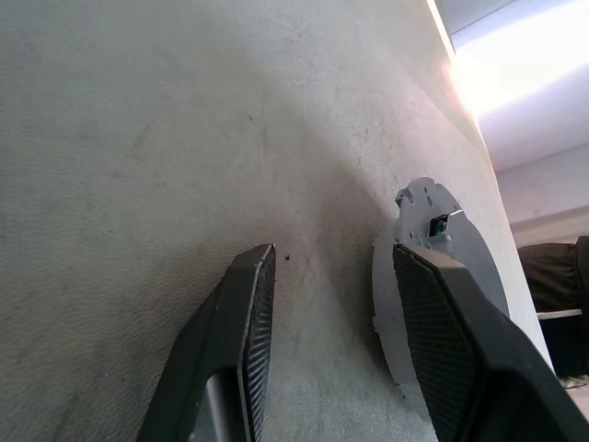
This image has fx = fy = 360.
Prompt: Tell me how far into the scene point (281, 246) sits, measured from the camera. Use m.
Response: 0.120

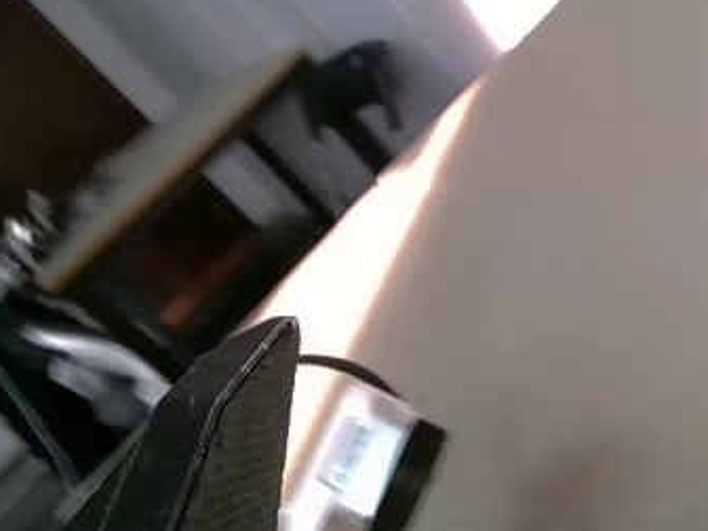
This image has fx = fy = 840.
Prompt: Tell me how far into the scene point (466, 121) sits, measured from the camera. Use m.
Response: 0.850

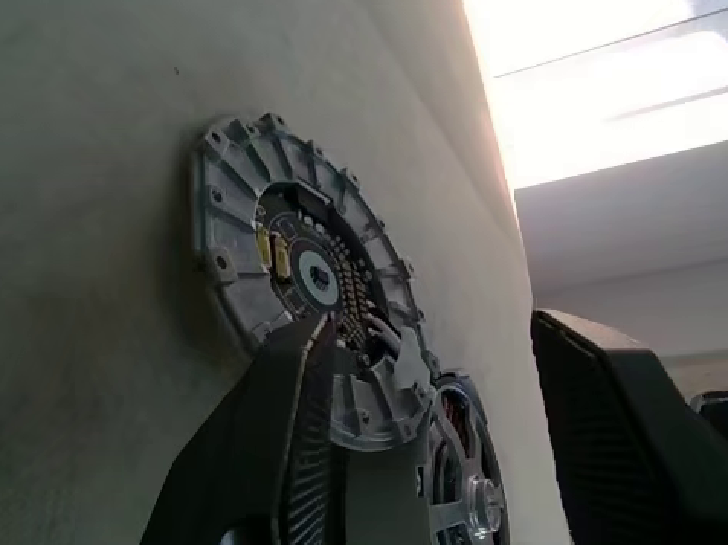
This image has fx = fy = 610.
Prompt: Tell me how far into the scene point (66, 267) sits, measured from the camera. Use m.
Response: 0.112

